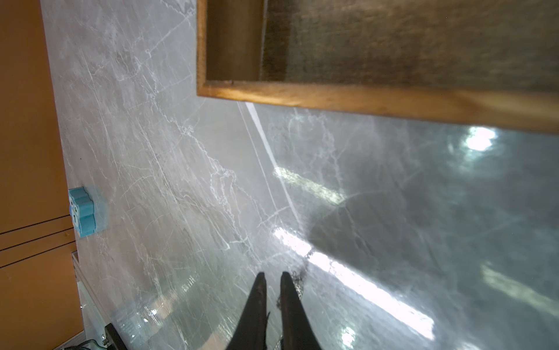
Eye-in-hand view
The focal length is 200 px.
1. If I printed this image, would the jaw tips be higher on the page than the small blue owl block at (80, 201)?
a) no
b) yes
a
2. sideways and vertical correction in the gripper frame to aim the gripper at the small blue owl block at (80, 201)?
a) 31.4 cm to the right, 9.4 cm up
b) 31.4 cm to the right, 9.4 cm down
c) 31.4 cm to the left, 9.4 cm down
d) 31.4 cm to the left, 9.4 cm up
c
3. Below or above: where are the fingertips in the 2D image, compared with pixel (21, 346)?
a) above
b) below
a
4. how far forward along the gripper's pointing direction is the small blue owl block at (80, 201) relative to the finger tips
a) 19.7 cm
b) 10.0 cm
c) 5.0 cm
a
